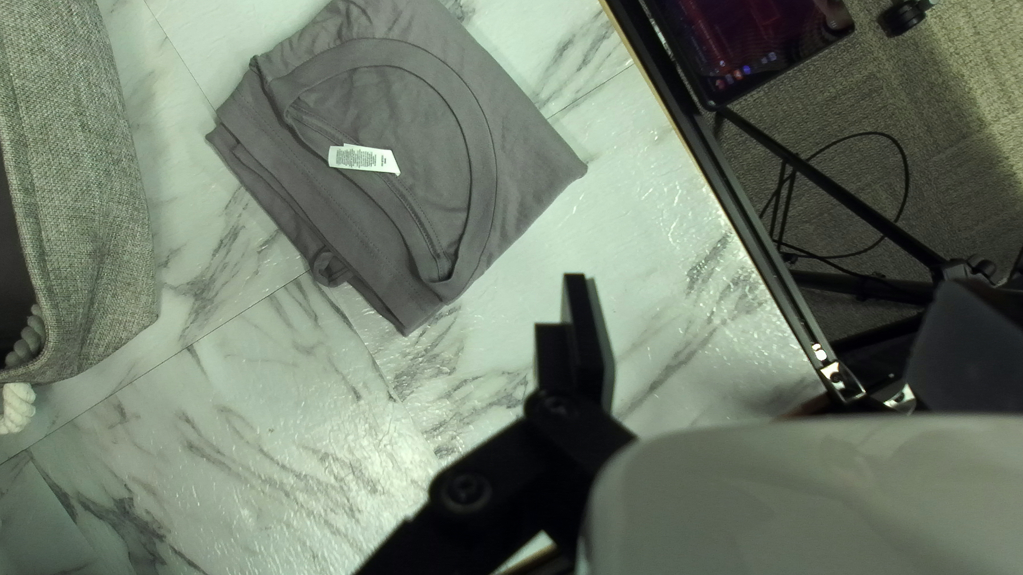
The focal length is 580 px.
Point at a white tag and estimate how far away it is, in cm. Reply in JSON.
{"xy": [349, 156], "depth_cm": 44.6}
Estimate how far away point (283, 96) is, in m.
0.437
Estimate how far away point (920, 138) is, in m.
1.360
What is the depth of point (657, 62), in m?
0.468
